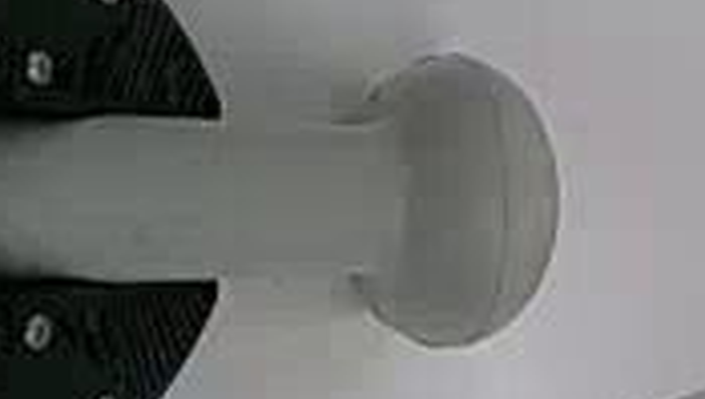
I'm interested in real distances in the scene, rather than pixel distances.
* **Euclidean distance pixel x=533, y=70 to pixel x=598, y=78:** 3.2 centimeters
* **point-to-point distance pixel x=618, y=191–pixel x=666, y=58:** 6.1 centimeters
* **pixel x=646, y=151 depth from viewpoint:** 32.5 centimeters
